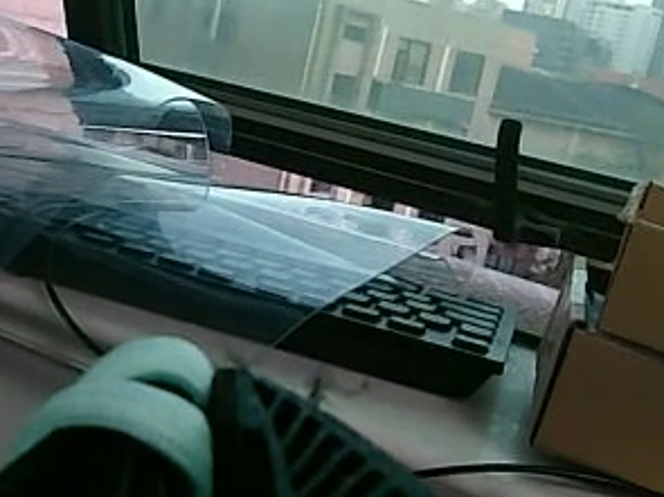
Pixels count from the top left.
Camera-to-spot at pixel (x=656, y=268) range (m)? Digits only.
0.319
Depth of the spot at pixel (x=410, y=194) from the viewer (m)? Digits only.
0.604
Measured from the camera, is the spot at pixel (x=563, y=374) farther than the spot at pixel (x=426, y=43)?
nope
